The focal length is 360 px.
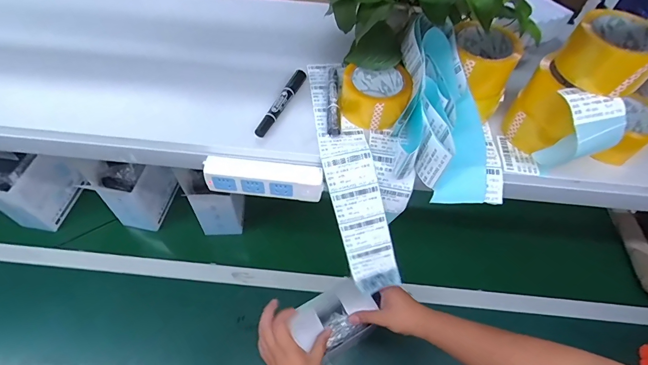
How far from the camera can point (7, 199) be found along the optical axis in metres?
0.843

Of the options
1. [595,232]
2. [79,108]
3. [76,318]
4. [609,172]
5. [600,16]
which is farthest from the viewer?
[595,232]

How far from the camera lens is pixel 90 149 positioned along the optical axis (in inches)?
21.95

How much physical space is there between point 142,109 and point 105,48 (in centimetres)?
17.4

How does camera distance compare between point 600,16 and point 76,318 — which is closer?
point 600,16

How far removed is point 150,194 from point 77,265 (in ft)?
0.770

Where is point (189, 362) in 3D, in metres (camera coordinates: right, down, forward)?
(-0.299, 0.398, 0.804)

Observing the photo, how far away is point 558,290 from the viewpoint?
1017 mm

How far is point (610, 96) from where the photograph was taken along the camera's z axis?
43.8cm

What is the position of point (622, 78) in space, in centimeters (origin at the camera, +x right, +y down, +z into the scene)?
(37.6, -13.1, 45.8)

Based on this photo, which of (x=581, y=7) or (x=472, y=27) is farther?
(x=581, y=7)

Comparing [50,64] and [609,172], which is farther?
[50,64]

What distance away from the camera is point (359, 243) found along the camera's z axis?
559 mm

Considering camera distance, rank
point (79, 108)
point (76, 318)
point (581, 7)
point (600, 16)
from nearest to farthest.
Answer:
point (600, 16)
point (79, 108)
point (581, 7)
point (76, 318)

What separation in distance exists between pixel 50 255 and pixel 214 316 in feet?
1.427

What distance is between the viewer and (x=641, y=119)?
0.535 meters

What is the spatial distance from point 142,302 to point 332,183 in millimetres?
597

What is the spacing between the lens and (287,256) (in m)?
1.118

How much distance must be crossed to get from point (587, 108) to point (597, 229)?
0.685m

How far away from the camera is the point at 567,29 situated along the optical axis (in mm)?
700

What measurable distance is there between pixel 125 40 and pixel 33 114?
21.1 centimetres

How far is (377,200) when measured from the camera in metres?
0.535

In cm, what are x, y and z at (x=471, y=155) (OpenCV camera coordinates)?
(19.2, -3.5, 47.3)
